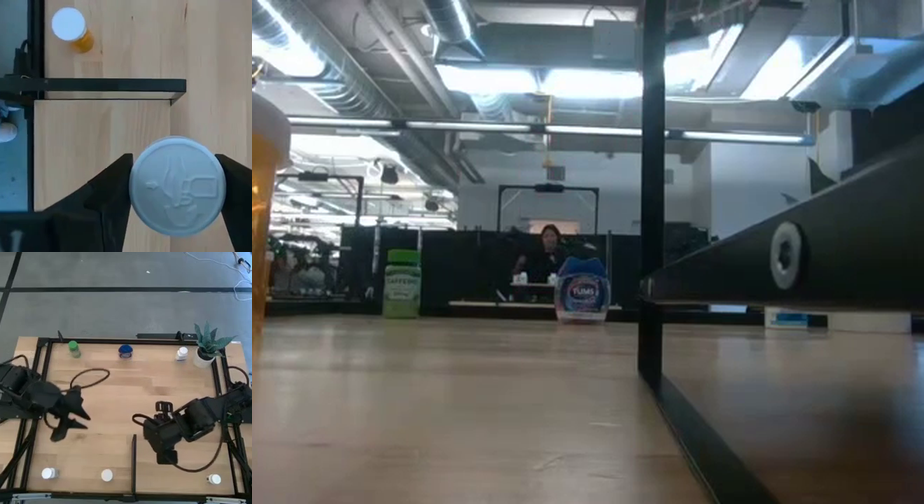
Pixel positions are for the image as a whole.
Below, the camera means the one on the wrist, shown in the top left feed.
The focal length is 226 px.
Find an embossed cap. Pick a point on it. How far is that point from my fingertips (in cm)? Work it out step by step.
Where the fingertips would meet: pixel (173, 163), depth ≈ 10.9 cm
Embossed cap: pixel (178, 184), depth ≈ 8.7 cm
Ahead = object depth − fingertip depth = 8.7 − 10.9 = -2.2 cm
Right of the fingertips ≈ 0.0 cm
Down from the fingertips ≈ 0.4 cm
Total distance = √(ahead² + right² + down²) = √((-2.2)² + 0.0² + 0.4²) = 2.2 cm
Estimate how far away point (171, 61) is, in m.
0.376
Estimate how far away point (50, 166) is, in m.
0.325
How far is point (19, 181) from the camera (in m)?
1.132
